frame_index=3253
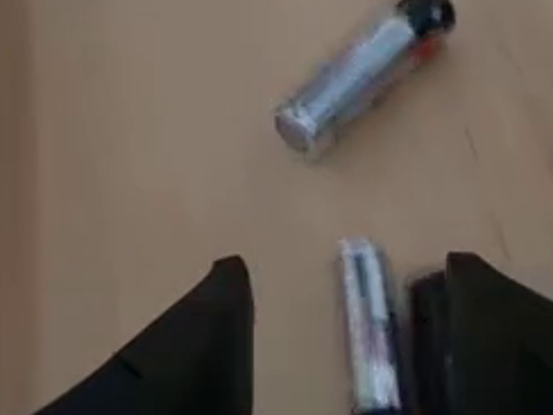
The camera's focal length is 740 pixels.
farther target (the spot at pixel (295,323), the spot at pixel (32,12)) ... The spot at pixel (32,12)
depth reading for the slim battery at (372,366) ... 130 millimetres
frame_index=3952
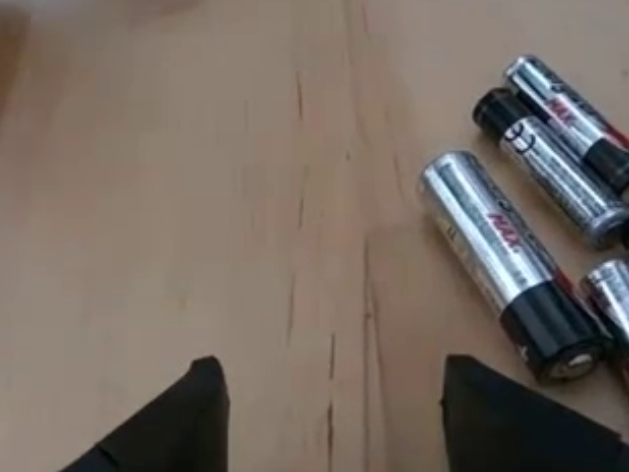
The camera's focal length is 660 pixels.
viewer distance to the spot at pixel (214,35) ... 206 millimetres
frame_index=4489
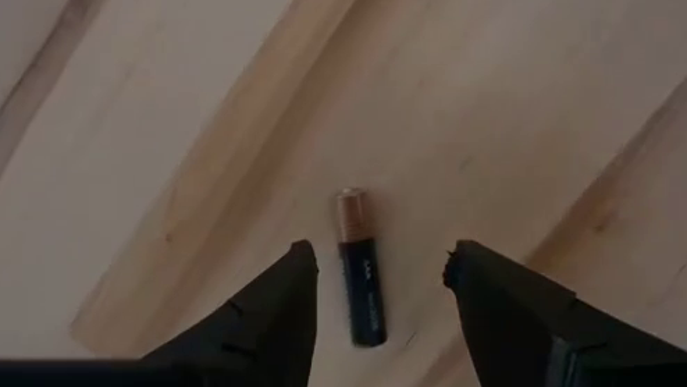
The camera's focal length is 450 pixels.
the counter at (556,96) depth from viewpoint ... 117 millimetres
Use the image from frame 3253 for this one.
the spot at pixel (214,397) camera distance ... 75 millimetres
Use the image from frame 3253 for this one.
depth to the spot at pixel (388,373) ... 129 millimetres
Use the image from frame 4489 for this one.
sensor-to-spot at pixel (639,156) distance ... 117 millimetres
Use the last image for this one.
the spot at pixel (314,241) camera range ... 129 millimetres
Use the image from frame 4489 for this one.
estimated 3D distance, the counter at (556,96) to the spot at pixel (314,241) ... 75 millimetres
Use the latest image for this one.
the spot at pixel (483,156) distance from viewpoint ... 121 millimetres
